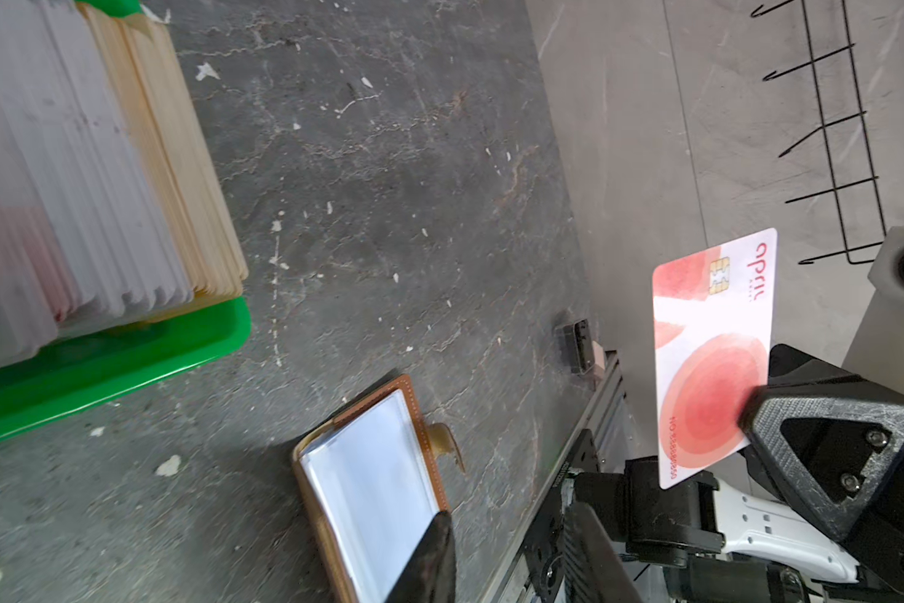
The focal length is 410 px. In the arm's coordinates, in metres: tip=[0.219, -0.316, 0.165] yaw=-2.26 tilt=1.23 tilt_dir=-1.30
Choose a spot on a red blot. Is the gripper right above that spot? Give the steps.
Red blot: pixel (713, 354)
Going straight down, the gripper lands at: (183, 523)
Gap right in the picture ≈ 0.071 m
Gap up in the picture ≈ 0.052 m
Picture right, in the arm's axes = (cos(yaw), sin(yaw)) = (cos(-2.26), sin(-2.26)) = (-0.636, -0.772)
Picture up, in the arm's axes = (-sin(yaw), cos(yaw)) = (0.772, -0.636)
Move = gap right · picture right + gap up · picture up = 0.071 · (-0.636, -0.772) + 0.052 · (0.772, -0.636) = (-0.005, -0.088) m
Target = tip + move = (0.219, -0.316) + (-0.005, -0.088) = (0.214, -0.404) m
Distance to move = √((-0.005)² + (-0.088)²) = 0.088 m
Lined up (within 0.02 m)? 0.088 ≥ 0.02, so no
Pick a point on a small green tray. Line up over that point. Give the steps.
Small green tray: pixel (85, 379)
Going straight down, the gripper lands at: (183, 523)
Gap right in the picture ≈ -0.054 m
Gap up in the picture ≈ 0.039 m
Picture right, in the arm's axes = (cos(yaw), sin(yaw)) = (cos(-2.26), sin(-2.26)) = (-0.636, -0.772)
Picture up, in the arm's axes = (-sin(yaw), cos(yaw)) = (0.772, -0.636)
Move = gap right · picture right + gap up · picture up = -0.054 · (-0.636, -0.772) + 0.039 · (0.772, -0.636) = (0.064, 0.017) m
Target = tip + move = (0.219, -0.316) + (0.064, 0.017) = (0.283, -0.299) m
Distance to move = √(0.064² + 0.017²) = 0.066 m
Lined up already (within 0.02 m)? 0.066 ≥ 0.02, so no
